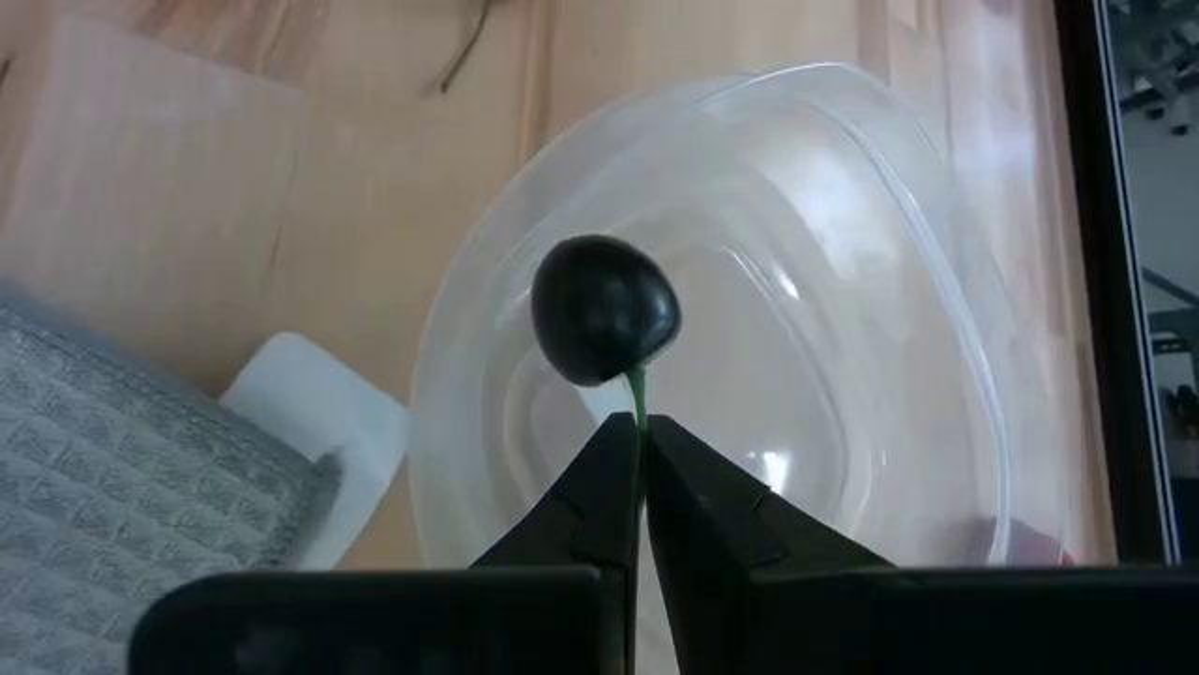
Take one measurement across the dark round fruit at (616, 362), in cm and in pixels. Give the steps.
Physical span ~ 2.0 cm
Opposite edges: (579, 385), (679, 326)
Apparent span = sqrt((679 - 579)**2 + (385 - 326)**2) = 116 px
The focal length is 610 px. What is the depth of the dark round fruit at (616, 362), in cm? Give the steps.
Depth = focal length * physical span / apparent span = 610 * 2.0 / 116 = 10.5 cm
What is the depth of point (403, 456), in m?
0.13
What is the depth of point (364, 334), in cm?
13.2
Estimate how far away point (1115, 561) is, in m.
0.32
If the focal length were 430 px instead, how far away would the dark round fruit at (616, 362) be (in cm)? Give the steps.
Depth = focal length * physical span / apparent span = 430 * 2.0 / 116 = 7.4 cm
